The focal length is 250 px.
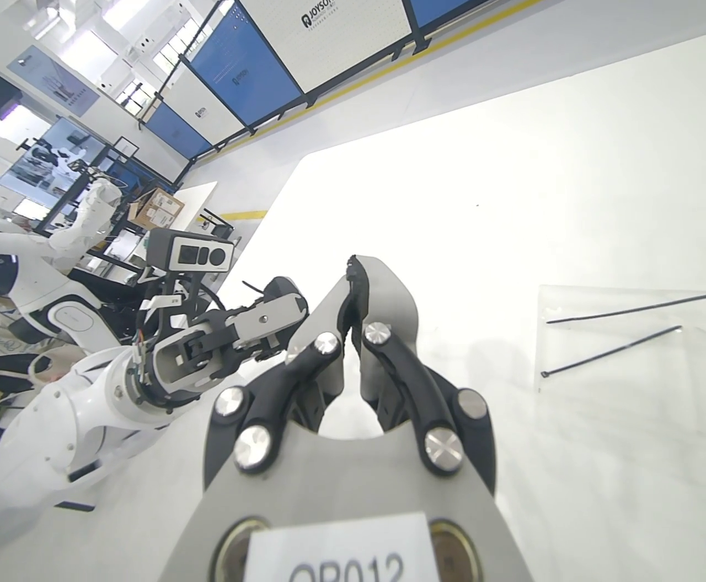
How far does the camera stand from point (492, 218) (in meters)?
0.32

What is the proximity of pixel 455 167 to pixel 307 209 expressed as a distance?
332 mm

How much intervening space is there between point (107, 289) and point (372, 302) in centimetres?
197.9

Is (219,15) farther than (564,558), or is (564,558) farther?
(219,15)

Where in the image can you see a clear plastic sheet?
[573, 341]

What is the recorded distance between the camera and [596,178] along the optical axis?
0.27m

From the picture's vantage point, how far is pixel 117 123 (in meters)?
3.43

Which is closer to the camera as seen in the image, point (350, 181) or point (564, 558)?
point (564, 558)

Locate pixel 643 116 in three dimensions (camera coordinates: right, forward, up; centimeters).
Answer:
(30.8, 27.6, 17.6)

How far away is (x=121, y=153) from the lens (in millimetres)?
3350

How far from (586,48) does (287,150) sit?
91.43 inches

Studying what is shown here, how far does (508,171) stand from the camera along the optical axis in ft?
1.12

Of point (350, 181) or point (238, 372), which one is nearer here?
point (238, 372)

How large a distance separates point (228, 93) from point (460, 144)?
3.45 m

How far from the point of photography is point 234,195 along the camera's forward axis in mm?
2725

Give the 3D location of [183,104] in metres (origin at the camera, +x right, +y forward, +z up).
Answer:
(-2.405, 3.156, 2.160)

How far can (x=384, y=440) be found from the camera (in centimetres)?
6.2

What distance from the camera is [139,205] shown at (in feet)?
4.54
